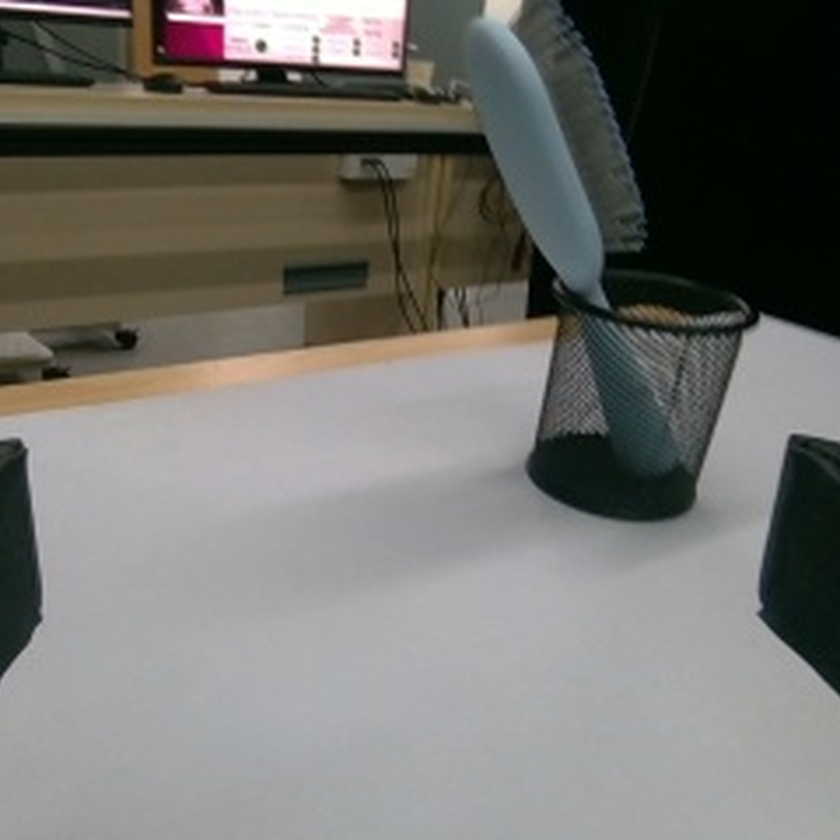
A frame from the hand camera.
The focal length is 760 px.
### please estimate depth for the cup near (642, 351)
1) 53 cm
2) 32 cm
3) 19 cm
4) 12 cm
2)

### width of the cup near (642, 351)?
1) 11 cm
2) 7 cm
3) 5 cm
2)

